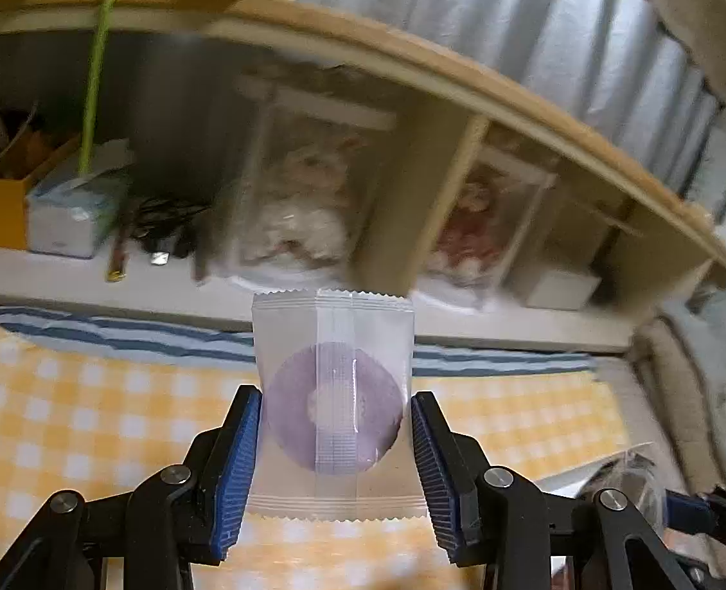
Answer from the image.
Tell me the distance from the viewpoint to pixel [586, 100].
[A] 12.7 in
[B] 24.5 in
B

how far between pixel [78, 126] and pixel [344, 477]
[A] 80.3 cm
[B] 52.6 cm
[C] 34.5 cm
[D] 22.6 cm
B

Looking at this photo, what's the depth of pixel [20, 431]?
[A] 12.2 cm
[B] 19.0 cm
B

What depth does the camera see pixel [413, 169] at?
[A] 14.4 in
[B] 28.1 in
A

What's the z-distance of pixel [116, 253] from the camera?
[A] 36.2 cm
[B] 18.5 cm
A

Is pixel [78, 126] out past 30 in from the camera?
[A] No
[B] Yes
A

